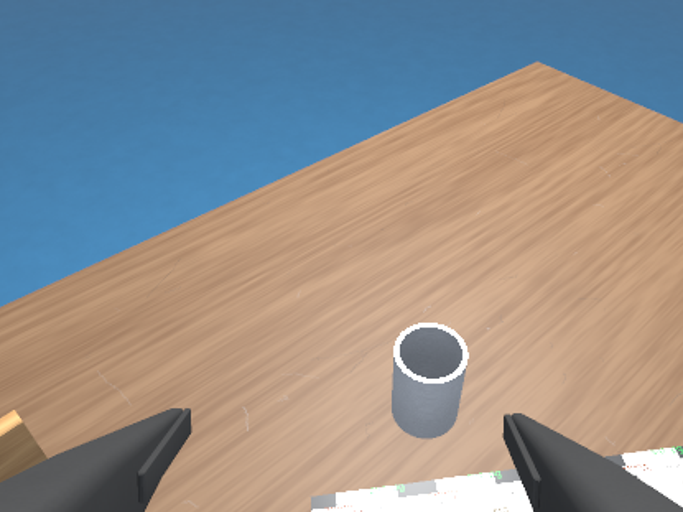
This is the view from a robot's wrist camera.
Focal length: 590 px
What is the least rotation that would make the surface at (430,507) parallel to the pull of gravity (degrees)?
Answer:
90 degrees
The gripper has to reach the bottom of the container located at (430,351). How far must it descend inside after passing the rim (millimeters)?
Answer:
49 mm
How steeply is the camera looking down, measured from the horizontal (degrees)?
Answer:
44 degrees
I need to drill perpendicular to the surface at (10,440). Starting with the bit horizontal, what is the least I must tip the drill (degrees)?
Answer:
1 degree
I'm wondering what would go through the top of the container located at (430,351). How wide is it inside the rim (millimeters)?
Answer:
32 mm
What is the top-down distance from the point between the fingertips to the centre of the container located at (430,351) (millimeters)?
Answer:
106 mm
